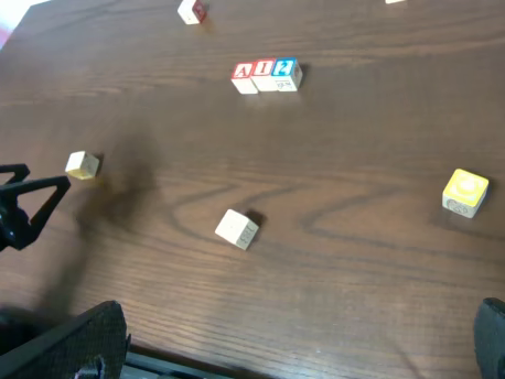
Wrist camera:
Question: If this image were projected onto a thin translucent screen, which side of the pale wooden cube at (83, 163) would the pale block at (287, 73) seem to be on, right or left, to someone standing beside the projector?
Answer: right

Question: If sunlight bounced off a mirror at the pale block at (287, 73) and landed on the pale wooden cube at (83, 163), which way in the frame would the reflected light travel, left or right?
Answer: left

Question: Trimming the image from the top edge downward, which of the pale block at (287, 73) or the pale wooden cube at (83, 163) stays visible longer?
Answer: the pale wooden cube

